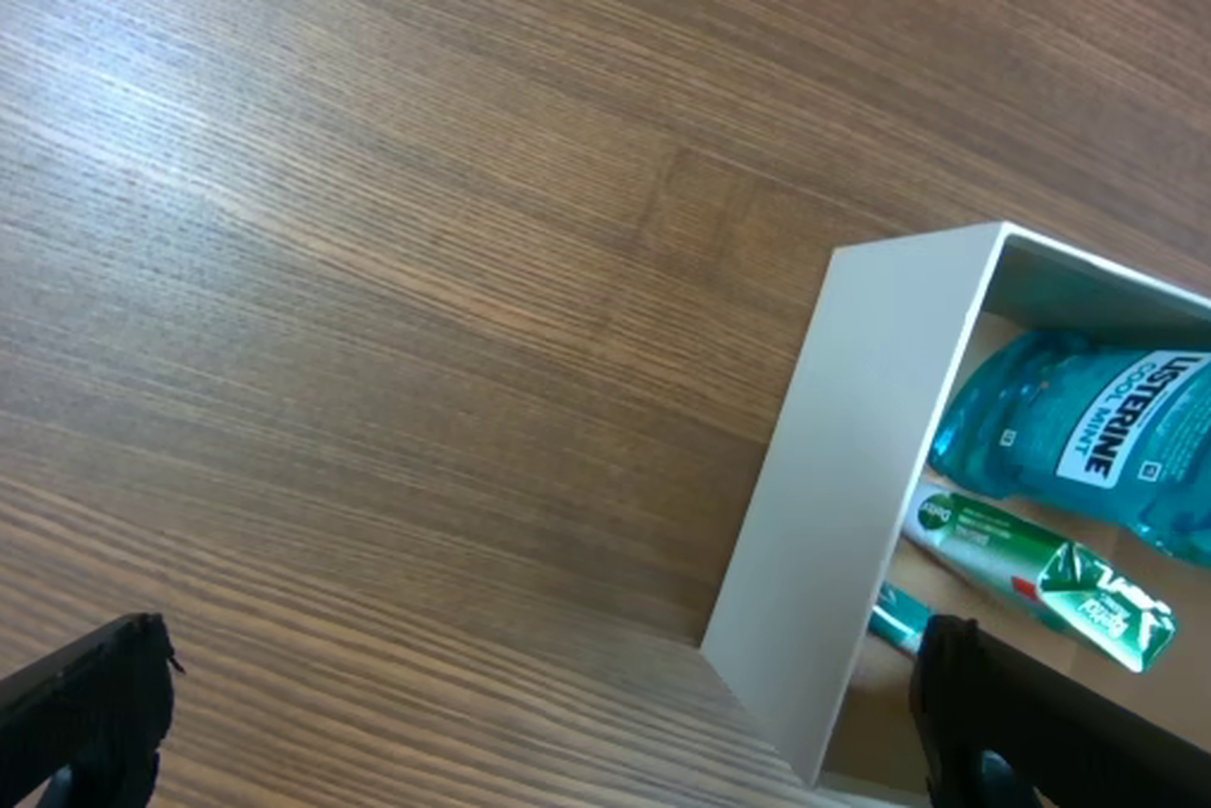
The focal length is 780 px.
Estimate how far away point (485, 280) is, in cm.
31.3
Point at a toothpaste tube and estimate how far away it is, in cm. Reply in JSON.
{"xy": [1047, 573], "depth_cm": 25.5}
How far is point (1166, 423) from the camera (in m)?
0.237
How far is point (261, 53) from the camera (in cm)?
29.6
